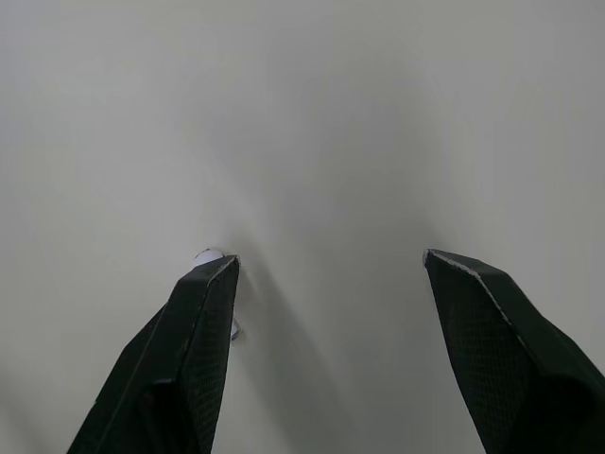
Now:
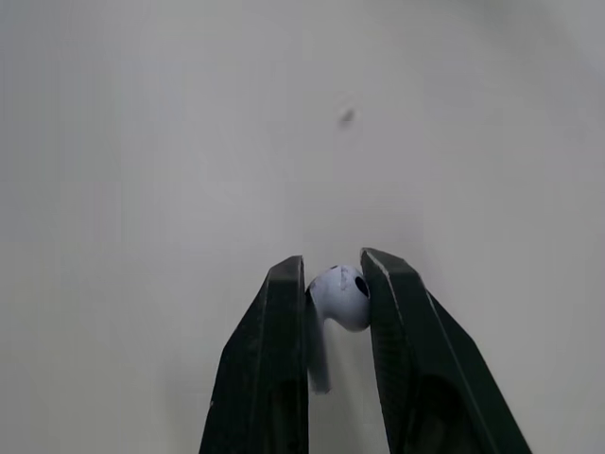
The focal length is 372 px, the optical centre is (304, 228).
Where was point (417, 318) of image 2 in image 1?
on the gripper
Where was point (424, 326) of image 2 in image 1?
on the gripper
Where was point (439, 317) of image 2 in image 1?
on the gripper
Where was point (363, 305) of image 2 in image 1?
moved
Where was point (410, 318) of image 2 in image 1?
on the gripper
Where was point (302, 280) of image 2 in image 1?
on the gripper
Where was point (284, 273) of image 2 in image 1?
on the gripper
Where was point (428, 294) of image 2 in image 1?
on the gripper
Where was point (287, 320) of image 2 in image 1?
on the gripper
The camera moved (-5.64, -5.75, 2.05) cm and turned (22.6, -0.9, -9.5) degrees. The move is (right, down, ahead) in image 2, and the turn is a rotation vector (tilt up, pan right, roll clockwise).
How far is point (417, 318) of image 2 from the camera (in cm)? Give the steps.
Same point in image 1: it moves with the camera, so can't triangulate
Estimated depth ≈ 6.7 cm
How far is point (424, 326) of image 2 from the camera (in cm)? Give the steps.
Same point in image 1: it moves with the camera, so can't triangulate
Estimated depth ≈ 6.5 cm
